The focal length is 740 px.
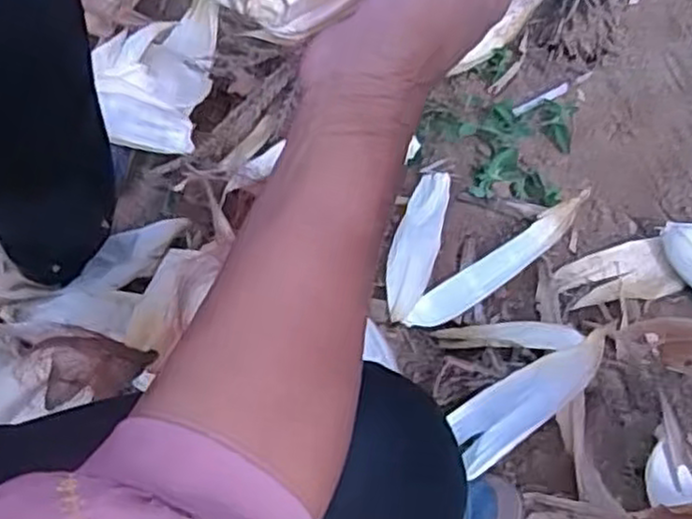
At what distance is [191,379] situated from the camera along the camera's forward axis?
251mm

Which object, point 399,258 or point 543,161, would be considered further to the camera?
point 543,161

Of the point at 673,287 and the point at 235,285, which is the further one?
the point at 673,287

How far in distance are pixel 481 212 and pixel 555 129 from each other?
0.152m

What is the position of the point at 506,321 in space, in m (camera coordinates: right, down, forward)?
(0.173, 0.067, 0.796)

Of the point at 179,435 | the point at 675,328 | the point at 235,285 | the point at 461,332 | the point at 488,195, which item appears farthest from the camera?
the point at 488,195

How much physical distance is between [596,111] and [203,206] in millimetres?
504

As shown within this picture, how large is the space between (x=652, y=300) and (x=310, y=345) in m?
0.665

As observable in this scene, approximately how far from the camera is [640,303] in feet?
2.659

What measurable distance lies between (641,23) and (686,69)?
96 mm

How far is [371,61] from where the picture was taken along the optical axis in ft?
0.903

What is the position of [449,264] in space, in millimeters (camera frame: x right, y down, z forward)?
(119, 6, 849)

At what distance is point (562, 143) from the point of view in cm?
91.6

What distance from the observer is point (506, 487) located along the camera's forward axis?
66.0cm

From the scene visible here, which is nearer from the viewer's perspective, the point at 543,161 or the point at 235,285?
the point at 235,285

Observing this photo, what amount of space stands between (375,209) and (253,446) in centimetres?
9.6

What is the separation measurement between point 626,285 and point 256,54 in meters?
0.514

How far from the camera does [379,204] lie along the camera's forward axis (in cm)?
27.6

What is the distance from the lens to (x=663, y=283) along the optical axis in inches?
32.44

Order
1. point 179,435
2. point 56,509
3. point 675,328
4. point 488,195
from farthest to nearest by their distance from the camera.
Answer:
point 488,195 > point 675,328 > point 179,435 > point 56,509

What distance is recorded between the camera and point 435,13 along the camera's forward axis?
0.907 ft

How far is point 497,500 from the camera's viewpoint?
651mm

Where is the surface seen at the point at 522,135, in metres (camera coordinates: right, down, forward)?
(0.214, -0.150, 0.902)
